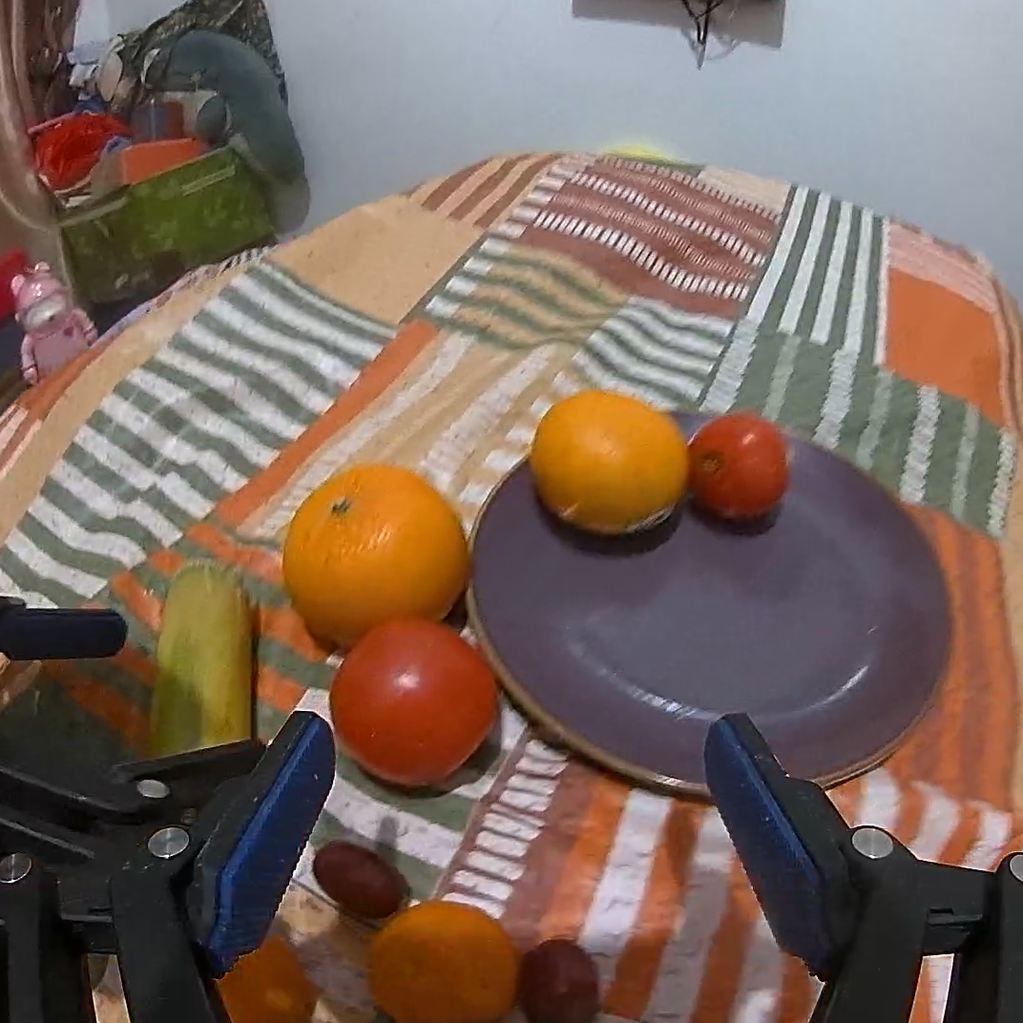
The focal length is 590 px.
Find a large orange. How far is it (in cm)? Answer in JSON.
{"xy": [377, 548], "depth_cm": 18.1}
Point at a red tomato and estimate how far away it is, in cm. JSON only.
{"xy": [414, 699], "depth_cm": 15.3}
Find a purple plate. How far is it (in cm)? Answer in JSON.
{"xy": [811, 620], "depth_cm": 20.5}
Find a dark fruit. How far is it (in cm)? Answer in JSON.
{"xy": [557, 978], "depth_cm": 11.8}
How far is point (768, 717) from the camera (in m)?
0.177
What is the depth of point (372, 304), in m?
0.356
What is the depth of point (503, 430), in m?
0.284
